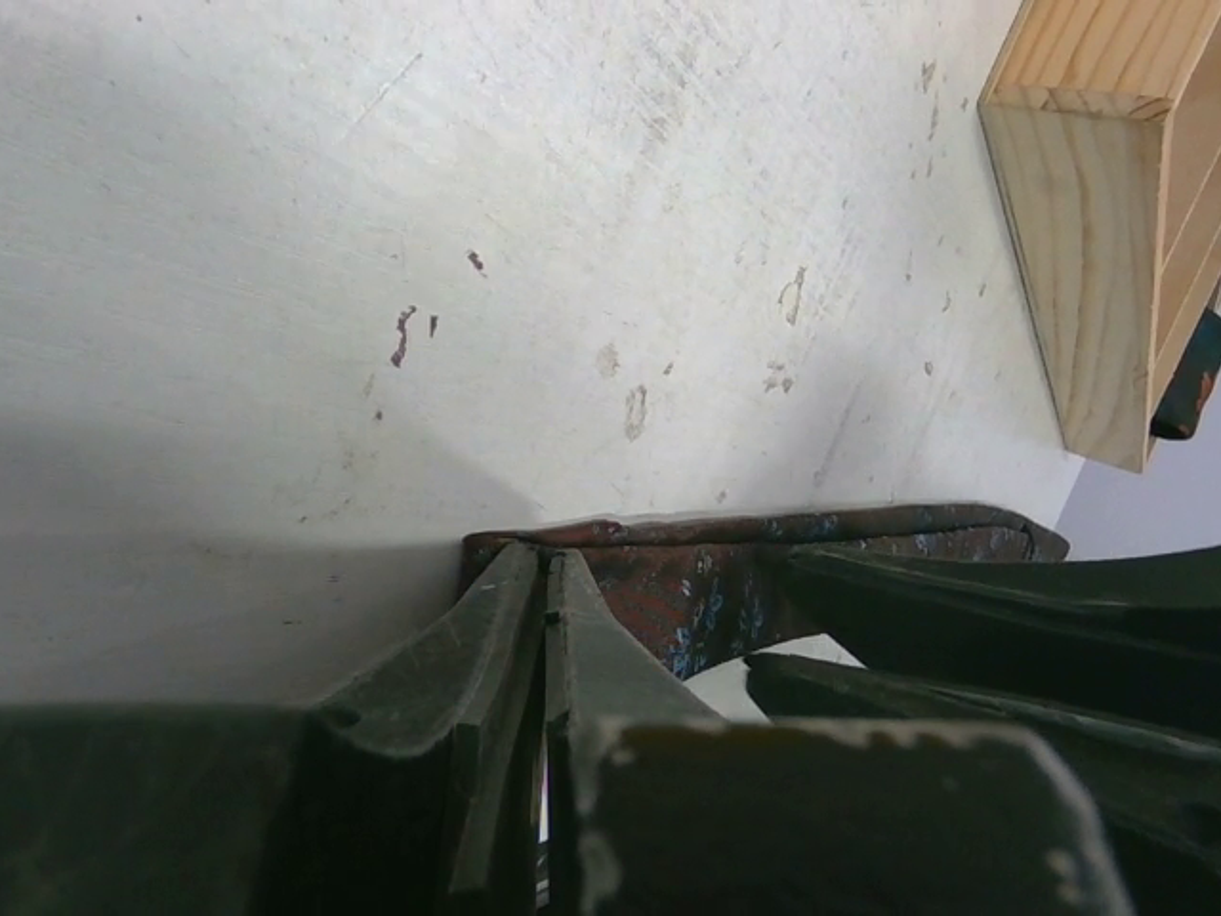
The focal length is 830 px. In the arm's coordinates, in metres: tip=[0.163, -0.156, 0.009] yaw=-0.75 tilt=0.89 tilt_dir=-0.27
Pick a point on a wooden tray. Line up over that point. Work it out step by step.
Wooden tray: at (1134, 86)
Going straight down, the gripper lands at: (513, 544)
Gap right in the picture ≈ 0.196 m
Gap up in the picture ≈ 0.070 m
Picture right, in the arm's axes = (cos(yaw), sin(yaw)) = (cos(-0.75), sin(-0.75)) = (0.732, -0.682)
Picture up, in the arm's axes = (-sin(yaw), cos(yaw)) = (0.682, 0.732)
Move = gap right · picture right + gap up · picture up = 0.196 · (0.732, -0.682) + 0.070 · (0.682, 0.732) = (0.191, -0.082) m
Goal = tip + move = (0.163, -0.156) + (0.191, -0.082) = (0.354, -0.238) m
Distance to move = √(0.191² + (-0.082)²) = 0.208 m
Lined up before moving (within 0.02 m)? 0.208 ≥ 0.02, so no
